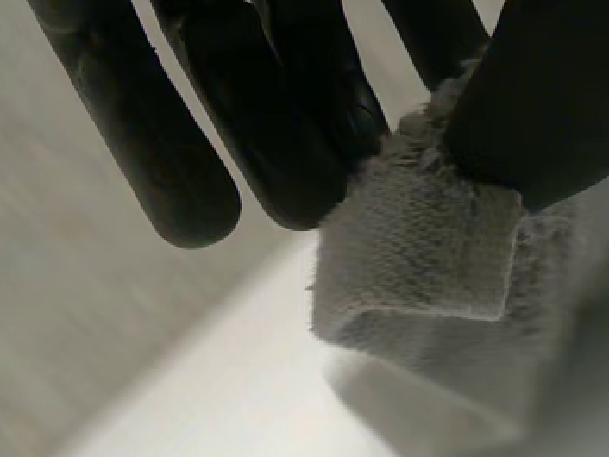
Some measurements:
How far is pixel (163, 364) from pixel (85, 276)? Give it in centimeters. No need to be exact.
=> about 11 cm
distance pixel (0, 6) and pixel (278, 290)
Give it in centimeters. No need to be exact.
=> about 35 cm
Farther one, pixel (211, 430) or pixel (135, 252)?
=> pixel (135, 252)
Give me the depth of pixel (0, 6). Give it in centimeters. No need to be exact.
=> about 62 cm
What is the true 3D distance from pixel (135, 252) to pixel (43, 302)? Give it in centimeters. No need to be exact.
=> about 9 cm
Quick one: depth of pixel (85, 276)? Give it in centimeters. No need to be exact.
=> about 67 cm
